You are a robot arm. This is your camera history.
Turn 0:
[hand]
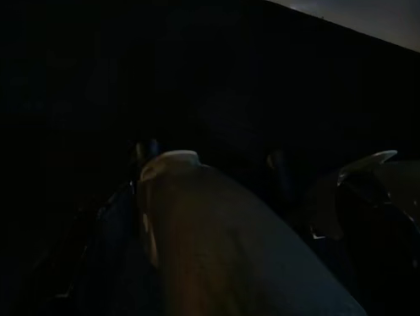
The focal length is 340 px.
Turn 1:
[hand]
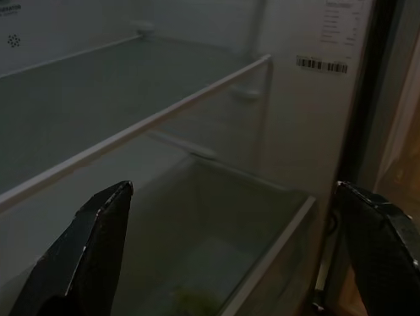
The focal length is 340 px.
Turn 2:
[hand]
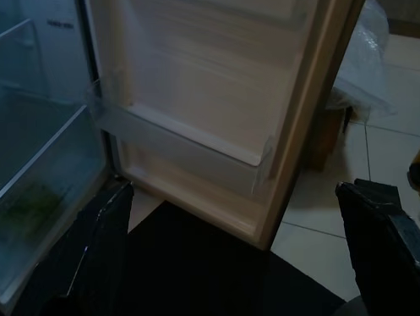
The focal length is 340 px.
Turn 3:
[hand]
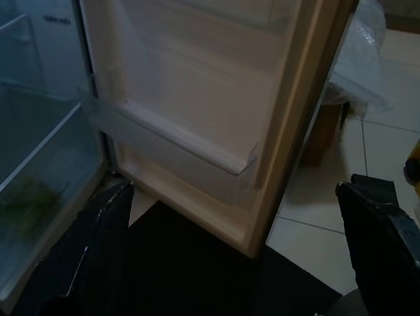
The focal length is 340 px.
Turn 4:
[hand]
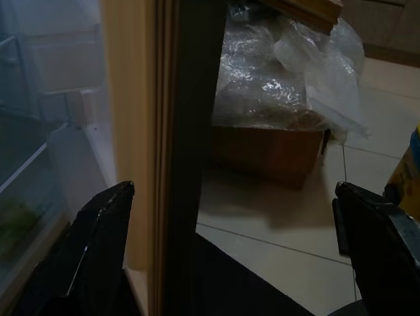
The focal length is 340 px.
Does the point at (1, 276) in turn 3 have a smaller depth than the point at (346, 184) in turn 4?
Nope.
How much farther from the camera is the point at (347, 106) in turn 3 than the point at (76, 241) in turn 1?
39.1 inches.
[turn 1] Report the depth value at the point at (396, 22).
15.5 inches.
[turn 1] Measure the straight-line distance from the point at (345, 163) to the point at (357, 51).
6.7 inches.
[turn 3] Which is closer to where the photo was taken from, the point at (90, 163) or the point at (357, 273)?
The point at (357, 273).
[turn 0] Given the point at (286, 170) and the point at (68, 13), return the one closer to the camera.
The point at (68, 13).
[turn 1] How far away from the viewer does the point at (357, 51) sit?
17.0 inches.
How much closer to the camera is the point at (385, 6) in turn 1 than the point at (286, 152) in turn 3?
8.4 inches.
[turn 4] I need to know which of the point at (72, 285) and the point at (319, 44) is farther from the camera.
The point at (319, 44).
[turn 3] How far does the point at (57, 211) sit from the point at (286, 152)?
24.3 inches.
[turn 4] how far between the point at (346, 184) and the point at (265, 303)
33.6 inches.
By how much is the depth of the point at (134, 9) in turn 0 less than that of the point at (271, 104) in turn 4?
16.1 inches.
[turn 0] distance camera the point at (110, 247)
3.3 inches.
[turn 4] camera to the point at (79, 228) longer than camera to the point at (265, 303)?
Nope.
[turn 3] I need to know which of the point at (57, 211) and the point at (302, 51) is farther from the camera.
The point at (57, 211).
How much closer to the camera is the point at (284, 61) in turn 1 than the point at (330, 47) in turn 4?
21.9 inches.
